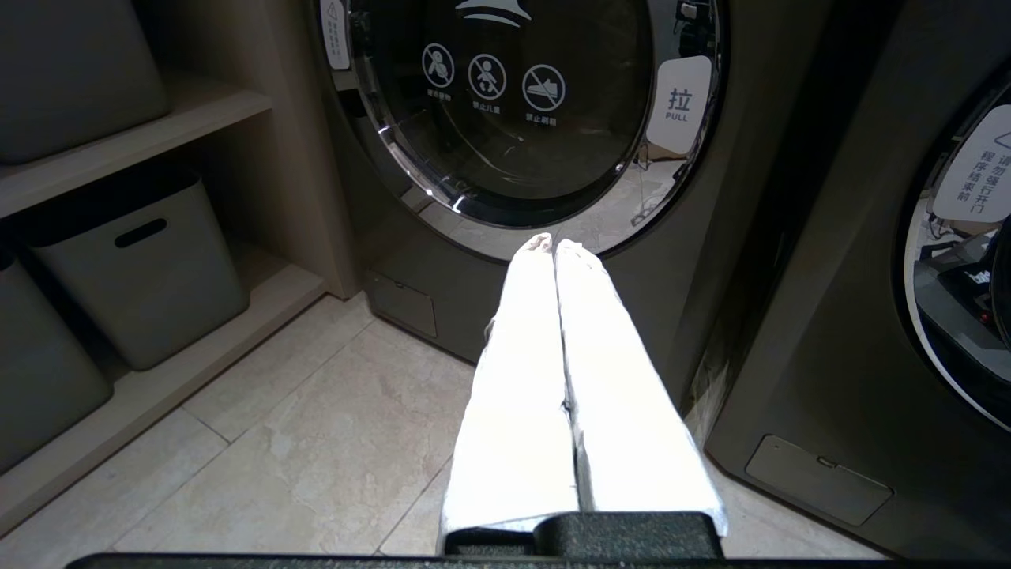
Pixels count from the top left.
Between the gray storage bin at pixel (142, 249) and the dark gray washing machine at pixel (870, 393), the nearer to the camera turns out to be the dark gray washing machine.
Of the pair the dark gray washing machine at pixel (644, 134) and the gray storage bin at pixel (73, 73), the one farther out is the gray storage bin.
